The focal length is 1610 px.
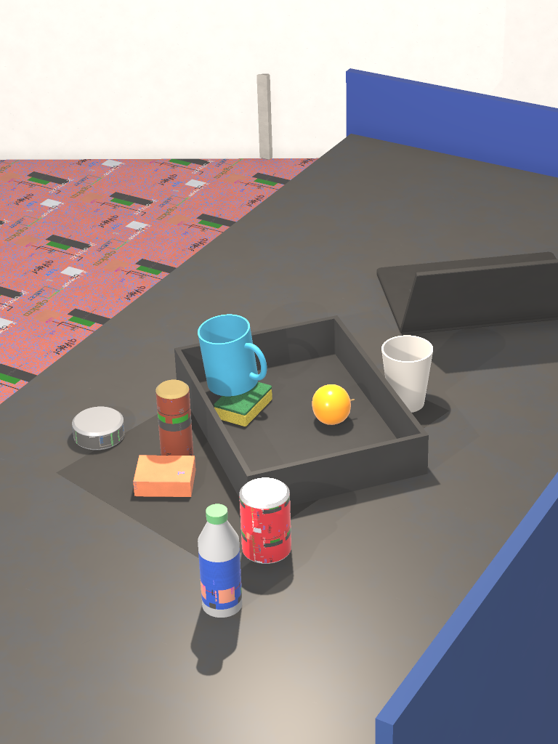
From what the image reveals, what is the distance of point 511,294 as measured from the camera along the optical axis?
9.329ft

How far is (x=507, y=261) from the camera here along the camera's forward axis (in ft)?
10.265

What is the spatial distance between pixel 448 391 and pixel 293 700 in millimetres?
790

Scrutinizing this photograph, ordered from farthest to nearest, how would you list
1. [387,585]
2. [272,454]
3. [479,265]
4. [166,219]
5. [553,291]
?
1. [166,219]
2. [479,265]
3. [553,291]
4. [272,454]
5. [387,585]

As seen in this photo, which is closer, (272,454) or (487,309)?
(272,454)

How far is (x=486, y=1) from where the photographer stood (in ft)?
17.685

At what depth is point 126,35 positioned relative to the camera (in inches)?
217.20

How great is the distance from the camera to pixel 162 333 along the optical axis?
9.713 feet

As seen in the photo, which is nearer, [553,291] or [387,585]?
[387,585]

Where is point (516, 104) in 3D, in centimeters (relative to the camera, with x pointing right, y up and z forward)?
(50.7, 57.0, 343.1)

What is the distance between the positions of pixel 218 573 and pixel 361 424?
0.528 m

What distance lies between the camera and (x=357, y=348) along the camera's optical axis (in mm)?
2754

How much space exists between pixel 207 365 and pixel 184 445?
6.72 inches

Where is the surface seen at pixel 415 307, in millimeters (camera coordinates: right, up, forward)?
(241, 113, 2840)

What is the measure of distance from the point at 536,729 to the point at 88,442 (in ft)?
2.971

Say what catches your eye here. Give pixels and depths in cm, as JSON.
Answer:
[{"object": "can", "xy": [265, 520], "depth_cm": 234.1}, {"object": "bottle", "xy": [219, 564], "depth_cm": 224.0}]

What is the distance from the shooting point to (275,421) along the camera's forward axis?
8.860 feet

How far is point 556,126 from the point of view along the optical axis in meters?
3.406
